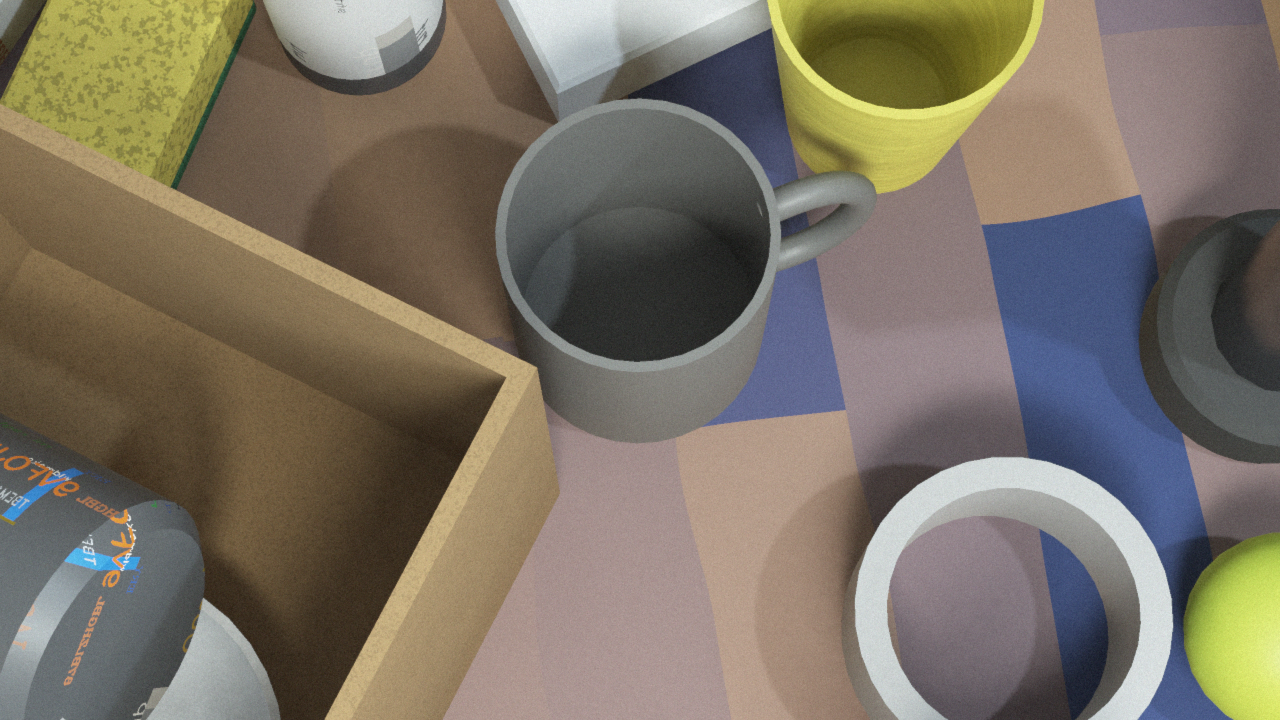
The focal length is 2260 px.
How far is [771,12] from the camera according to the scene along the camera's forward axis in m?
0.662

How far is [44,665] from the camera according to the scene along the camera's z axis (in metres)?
0.595

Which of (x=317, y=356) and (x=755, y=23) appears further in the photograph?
(x=755, y=23)

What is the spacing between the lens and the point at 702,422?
0.734 m

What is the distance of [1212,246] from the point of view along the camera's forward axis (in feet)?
2.357

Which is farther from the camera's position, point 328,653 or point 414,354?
point 328,653

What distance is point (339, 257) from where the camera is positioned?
2.474ft

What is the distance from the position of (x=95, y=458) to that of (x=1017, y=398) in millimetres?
301

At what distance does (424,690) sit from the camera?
0.647m

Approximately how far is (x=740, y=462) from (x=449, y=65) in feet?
0.554

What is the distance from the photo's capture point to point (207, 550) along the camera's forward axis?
0.727 meters

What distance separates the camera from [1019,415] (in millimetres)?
741

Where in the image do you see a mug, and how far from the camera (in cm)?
(652,263), 74.9 cm

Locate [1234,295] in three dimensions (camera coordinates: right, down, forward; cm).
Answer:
(18.0, -2.0, 68.5)

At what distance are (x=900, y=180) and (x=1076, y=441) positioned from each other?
0.338ft

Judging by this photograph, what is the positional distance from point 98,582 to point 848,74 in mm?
311

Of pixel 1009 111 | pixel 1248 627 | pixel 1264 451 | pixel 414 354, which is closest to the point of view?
pixel 414 354

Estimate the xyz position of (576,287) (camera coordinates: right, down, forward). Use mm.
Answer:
(-21, -24, 747)
